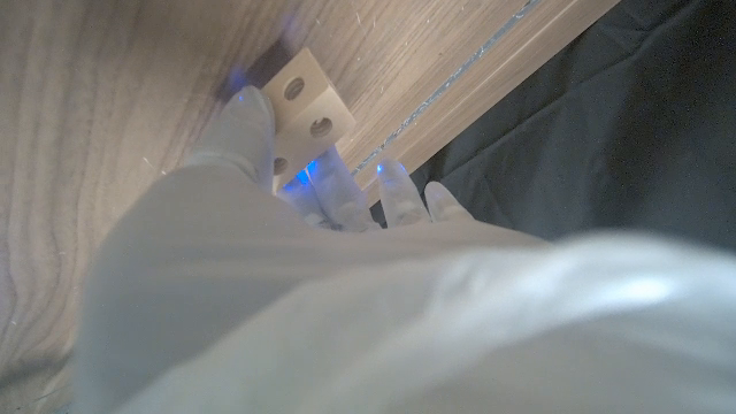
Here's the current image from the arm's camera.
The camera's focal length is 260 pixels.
- What's the distance between the surface at (369, 161) and the wooden block seen at (301, 106)? Reply in plain English.
- In the real scene, the surface at (369, 161) and the wooden block seen at (301, 106) are separated by 25.9 centimetres, point to point.
- Looking at this photo, what's the depth of the wooden block seen at (301, 106)? Reply in plain English.
- Looking through the camera, the wooden block seen at (301, 106) is about 11.4 centimetres away.
- Camera distance of the surface at (124, 115)? Reply in plain English.
- The surface at (124, 115) appears at a camera distance of 12.4 centimetres.
- Can you tell me whether the surface at (503, 201) or the surface at (369, 161) is closer to the camera? Reply in plain English.
- Looking at the surface at (503, 201) and the surface at (369, 161), the camera sits closer to the surface at (369, 161).
- Which one is more distant from the lens: the surface at (566, 75) or the surface at (442, 89)? Reply in plain English.
- Out of the surface at (566, 75) and the surface at (442, 89), the one further from the camera is the surface at (566, 75).
- how far apart the surface at (566, 75) and the surface at (124, 115)
Reply in plain English.
- The distance separating the surface at (566, 75) and the surface at (124, 115) is roughly 61.2 centimetres.
- Find the distance between the surface at (375, 144) and the camera. Reply in plain English.
- The camera sees the surface at (375, 144) at a depth of 33.1 centimetres.
- How far from the surface at (442, 89) is the surface at (344, 140)? Reply in plain English.
- A straight line from the surface at (344, 140) to the surface at (442, 89) would be 13.4 centimetres long.
